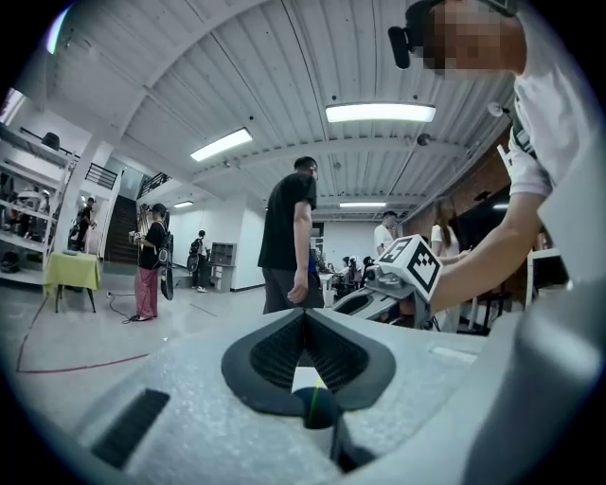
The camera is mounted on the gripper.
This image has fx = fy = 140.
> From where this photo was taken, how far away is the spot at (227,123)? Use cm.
Looks like 169.3 centimeters.
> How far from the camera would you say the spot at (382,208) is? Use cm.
Approximately 412.8 centimeters.
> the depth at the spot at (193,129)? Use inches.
That's 65.5 inches.
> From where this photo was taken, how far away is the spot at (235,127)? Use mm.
1786 millimeters from the camera.
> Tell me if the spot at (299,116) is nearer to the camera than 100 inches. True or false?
True.
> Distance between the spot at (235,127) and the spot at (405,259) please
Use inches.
It comes to 107.4 inches.
